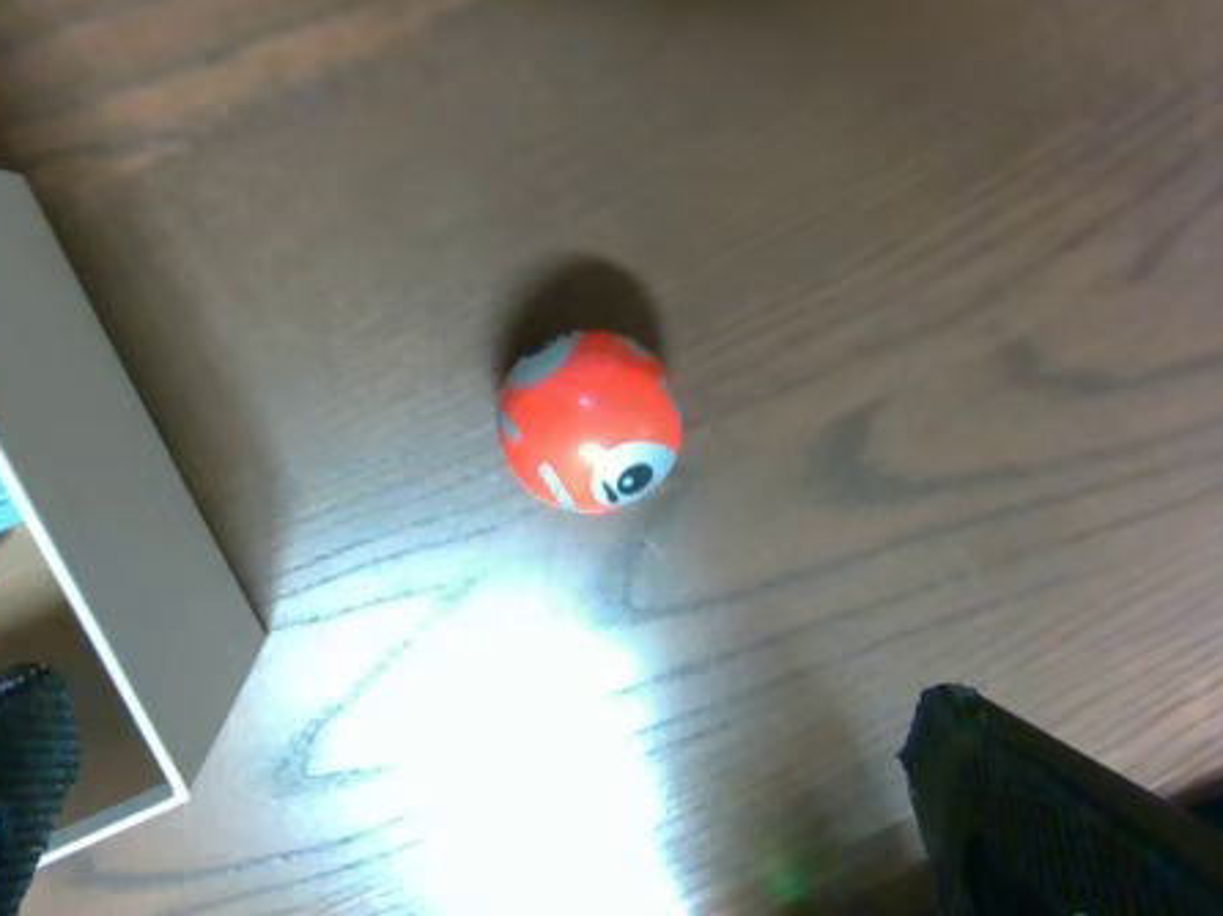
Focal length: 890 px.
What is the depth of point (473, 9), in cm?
29.8
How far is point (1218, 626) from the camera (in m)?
0.340
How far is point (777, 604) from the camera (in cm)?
33.5
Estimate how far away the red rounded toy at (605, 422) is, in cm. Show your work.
Physical size ≈ 5.6 cm
Opposite edges: (500, 422), (681, 422)
Size in the image = 681 − 500 = 181 px
Distance from the camera = focal length × physical size / size in the image = 890 × 5.6 / 181 = 27.5 cm
